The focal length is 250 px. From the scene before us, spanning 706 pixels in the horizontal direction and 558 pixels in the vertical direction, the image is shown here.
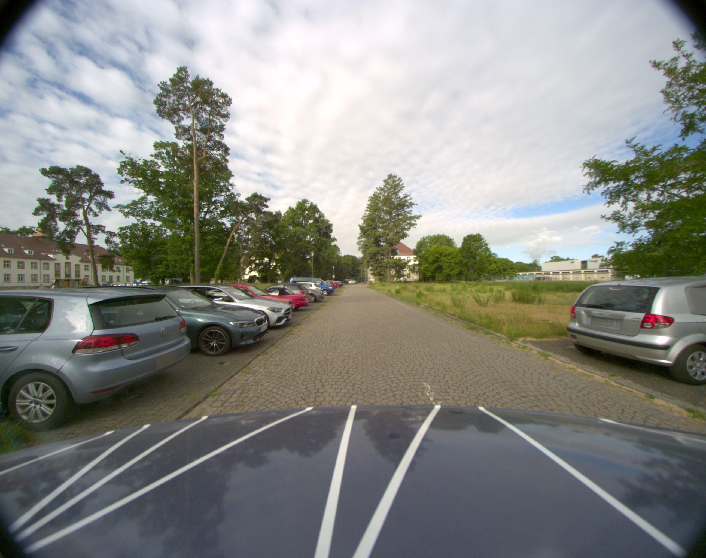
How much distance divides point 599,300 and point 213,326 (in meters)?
7.66

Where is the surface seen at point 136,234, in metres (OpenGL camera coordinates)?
(-52.82, 11.32, -60.08)

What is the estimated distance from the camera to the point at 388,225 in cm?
6713

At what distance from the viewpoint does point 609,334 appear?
4.04 meters

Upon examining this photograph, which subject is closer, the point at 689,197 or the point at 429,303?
the point at 689,197

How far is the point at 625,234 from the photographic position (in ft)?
28.8

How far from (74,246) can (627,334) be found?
2577 inches

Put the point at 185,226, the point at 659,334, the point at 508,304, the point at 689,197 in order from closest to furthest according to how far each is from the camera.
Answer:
the point at 659,334 < the point at 689,197 < the point at 508,304 < the point at 185,226

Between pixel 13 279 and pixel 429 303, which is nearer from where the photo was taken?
pixel 429 303

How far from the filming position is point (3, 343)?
8.60ft

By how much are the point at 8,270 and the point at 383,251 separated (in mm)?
105367

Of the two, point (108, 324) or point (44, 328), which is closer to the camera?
point (44, 328)

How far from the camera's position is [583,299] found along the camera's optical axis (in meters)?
4.74

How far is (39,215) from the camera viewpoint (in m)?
37.9

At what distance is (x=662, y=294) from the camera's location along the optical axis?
369 cm

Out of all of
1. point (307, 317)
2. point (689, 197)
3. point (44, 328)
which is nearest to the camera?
point (44, 328)

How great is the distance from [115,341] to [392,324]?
7.20m

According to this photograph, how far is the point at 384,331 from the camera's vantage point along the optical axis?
7.67m

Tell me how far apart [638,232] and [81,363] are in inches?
564

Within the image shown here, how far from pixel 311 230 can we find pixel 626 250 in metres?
76.9

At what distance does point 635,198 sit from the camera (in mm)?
7520

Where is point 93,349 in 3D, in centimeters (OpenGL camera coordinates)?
(-285, -74, -271)

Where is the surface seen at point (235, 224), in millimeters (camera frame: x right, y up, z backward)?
(-23330, 11160, -48757)
